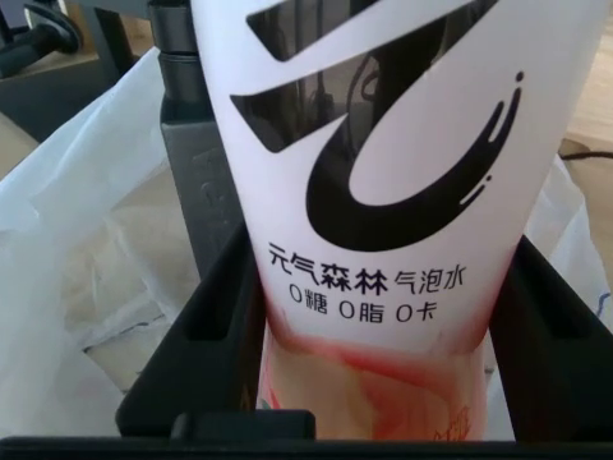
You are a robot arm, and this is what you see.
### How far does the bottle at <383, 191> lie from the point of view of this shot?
2.4 in

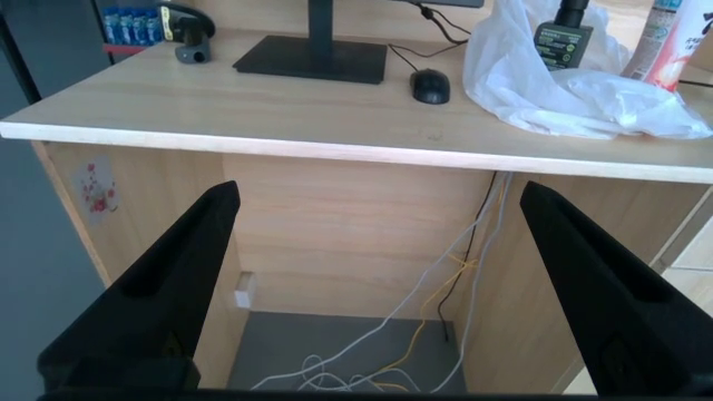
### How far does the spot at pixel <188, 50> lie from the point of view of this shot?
21.9 in

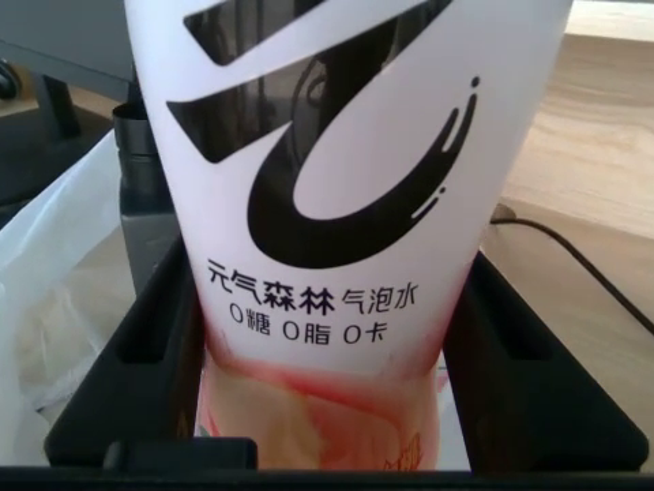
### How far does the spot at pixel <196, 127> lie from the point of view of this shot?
2.3 in

